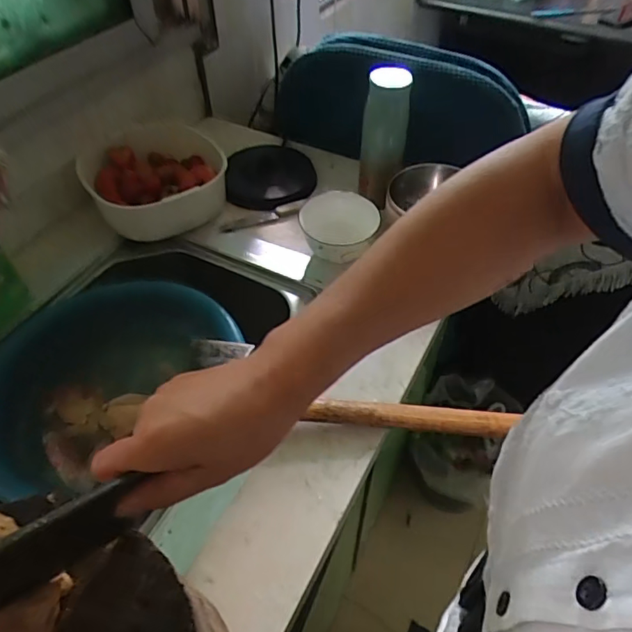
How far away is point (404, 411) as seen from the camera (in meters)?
0.547

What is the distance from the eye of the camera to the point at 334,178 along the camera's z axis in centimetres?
92.9

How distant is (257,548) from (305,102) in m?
0.846

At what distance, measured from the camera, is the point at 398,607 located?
118.7 centimetres

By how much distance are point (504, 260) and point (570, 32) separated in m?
1.857

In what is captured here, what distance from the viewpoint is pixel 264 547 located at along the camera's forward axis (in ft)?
1.562

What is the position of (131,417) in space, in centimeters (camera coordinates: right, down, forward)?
(-22.8, 12.6, 62.4)

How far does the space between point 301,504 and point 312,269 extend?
330 mm

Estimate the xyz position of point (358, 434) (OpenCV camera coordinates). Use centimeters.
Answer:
(4.6, 12.8, 54.8)

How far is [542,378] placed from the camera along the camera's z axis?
1148 mm

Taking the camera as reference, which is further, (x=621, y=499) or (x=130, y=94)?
(x=130, y=94)

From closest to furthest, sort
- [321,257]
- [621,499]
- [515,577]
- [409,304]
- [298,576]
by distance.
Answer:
[621,499], [515,577], [409,304], [298,576], [321,257]

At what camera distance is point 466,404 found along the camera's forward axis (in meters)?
1.182

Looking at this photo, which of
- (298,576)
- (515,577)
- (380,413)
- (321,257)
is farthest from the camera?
(321,257)

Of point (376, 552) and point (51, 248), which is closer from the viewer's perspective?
point (51, 248)

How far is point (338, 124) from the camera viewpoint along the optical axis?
1059 millimetres

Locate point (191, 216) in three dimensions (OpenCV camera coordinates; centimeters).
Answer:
(-18.7, -15.0, 75.8)

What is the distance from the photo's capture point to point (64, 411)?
66.2 centimetres

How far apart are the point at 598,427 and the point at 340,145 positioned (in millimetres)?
1028

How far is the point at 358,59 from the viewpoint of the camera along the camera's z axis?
84.4 centimetres

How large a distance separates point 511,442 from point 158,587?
0.233m

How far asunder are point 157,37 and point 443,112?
51.3 cm

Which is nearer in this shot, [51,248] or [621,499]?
[621,499]
